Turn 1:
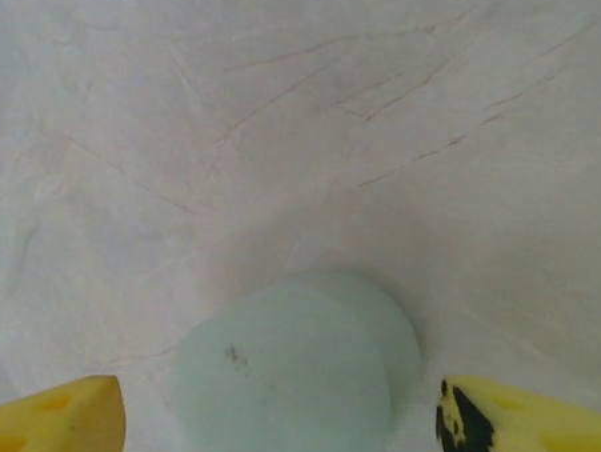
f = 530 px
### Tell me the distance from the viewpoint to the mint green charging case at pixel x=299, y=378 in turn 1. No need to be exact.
Somewhere near 0.10 m.

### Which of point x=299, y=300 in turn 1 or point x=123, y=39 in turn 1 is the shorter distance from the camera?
It looks like point x=299, y=300 in turn 1 is nearer.

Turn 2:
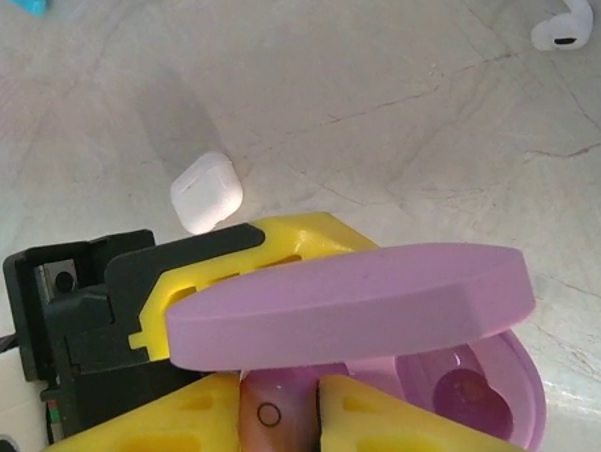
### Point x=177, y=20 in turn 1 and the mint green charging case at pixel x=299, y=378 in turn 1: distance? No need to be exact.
Roughly 0.10 m.

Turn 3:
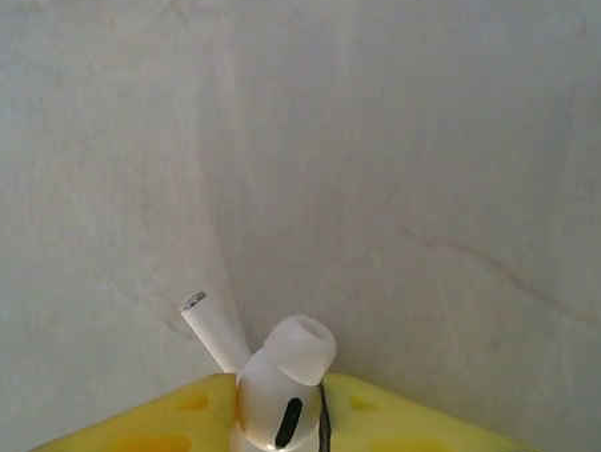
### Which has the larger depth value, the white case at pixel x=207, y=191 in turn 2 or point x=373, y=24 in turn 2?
The white case at pixel x=207, y=191 in turn 2, I'd say.

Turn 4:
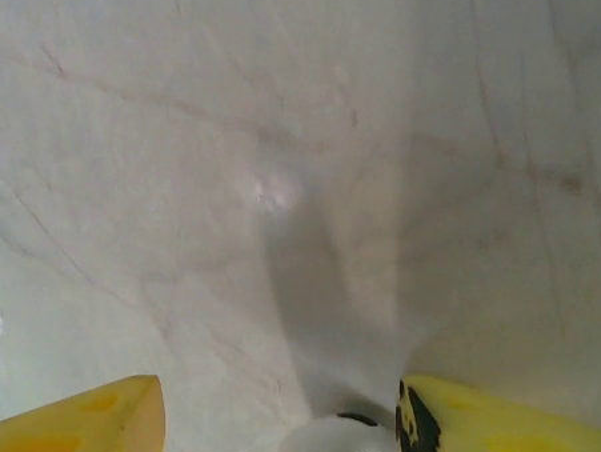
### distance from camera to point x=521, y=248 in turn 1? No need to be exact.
About 0.11 m from the camera.

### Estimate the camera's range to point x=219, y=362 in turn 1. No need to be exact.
About 0.11 m.

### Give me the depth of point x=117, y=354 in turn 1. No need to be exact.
The depth is 0.17 m.

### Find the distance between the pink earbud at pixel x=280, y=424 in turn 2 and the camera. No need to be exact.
Depth: 0.09 m.

